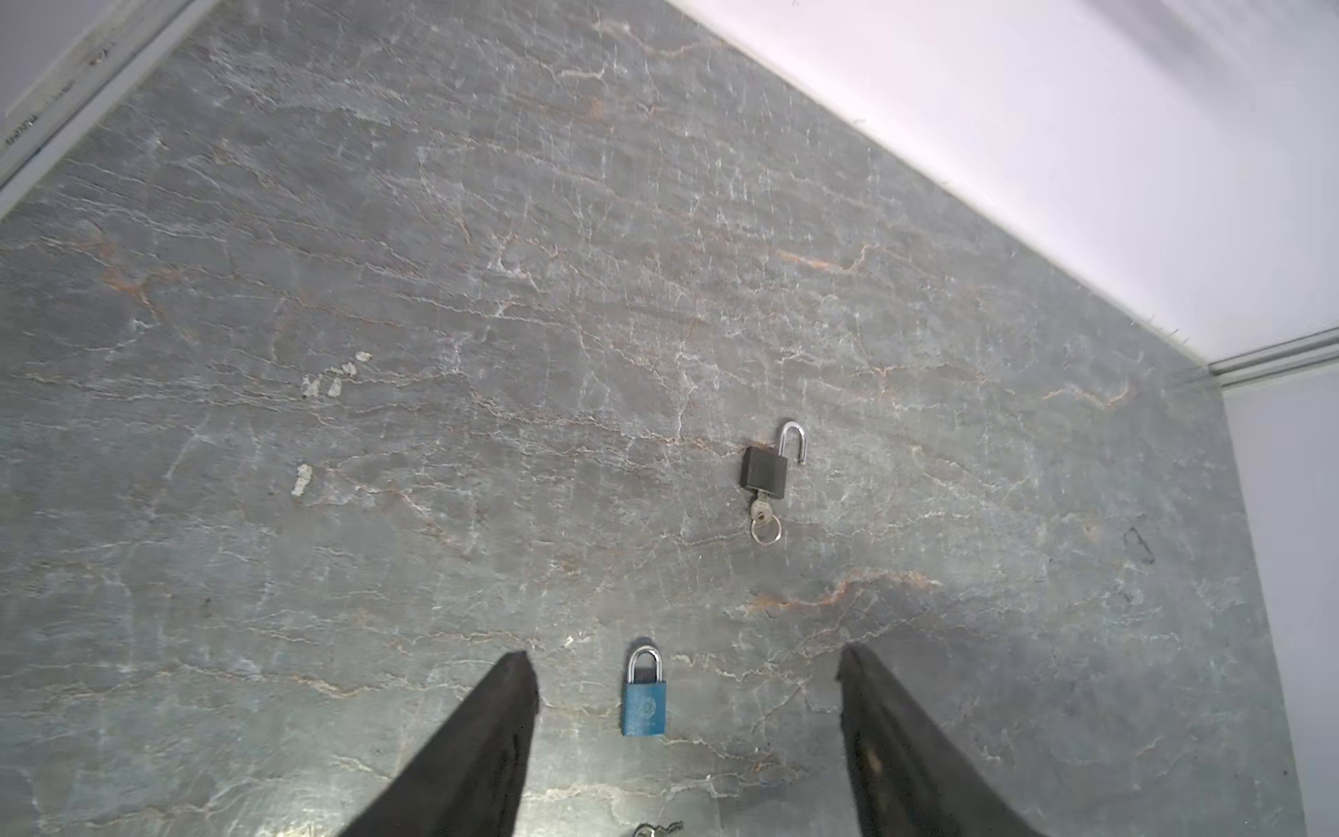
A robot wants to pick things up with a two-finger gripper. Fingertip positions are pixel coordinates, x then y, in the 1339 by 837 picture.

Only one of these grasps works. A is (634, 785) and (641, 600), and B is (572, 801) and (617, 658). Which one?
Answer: A

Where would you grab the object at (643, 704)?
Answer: [[602, 691], [679, 684]]

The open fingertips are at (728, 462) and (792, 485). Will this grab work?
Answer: Yes

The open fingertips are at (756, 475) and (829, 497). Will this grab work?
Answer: No

